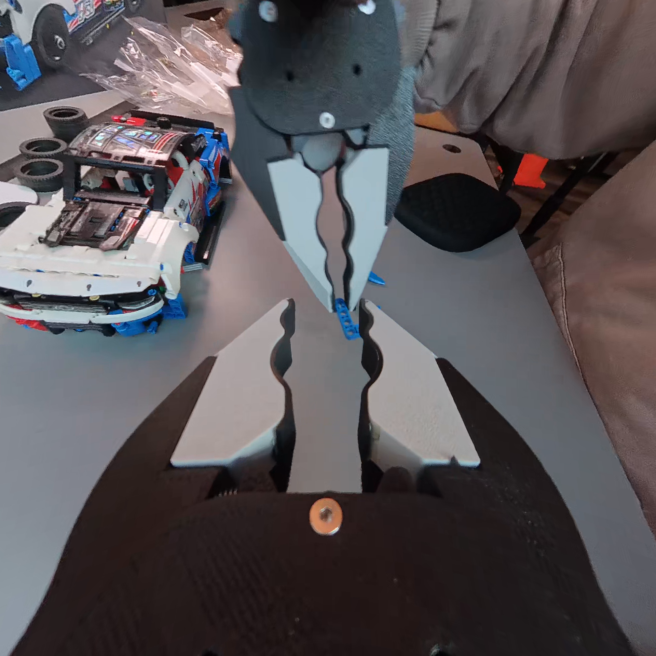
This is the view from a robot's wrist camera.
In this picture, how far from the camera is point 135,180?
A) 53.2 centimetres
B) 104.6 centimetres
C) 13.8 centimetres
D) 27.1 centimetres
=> D
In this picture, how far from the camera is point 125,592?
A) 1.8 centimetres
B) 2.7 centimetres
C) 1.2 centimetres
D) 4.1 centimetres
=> D
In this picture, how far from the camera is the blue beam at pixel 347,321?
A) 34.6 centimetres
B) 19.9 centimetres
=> B
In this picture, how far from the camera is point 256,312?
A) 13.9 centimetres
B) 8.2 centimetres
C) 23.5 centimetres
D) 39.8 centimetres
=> C
